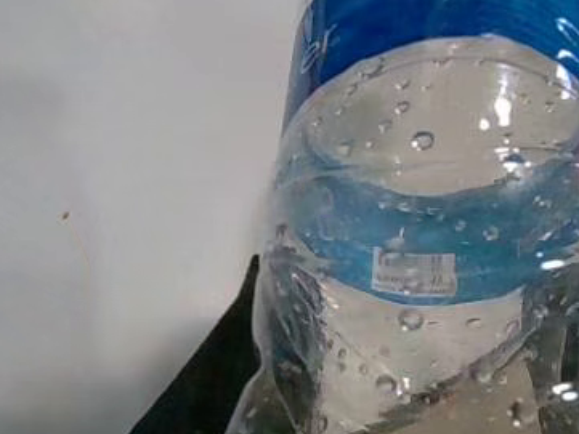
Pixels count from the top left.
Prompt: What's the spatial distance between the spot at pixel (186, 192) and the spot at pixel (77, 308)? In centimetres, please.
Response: 4.8 centimetres

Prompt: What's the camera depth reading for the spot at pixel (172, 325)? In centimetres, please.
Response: 16.3 centimetres

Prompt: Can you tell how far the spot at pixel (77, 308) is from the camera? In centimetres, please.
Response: 16.1 centimetres

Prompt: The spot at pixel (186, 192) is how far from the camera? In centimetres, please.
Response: 19.4 centimetres

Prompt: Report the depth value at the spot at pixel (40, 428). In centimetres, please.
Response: 13.9 centimetres

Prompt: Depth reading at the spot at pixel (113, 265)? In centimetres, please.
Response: 17.2 centimetres

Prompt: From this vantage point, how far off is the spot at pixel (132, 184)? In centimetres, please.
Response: 19.2 centimetres

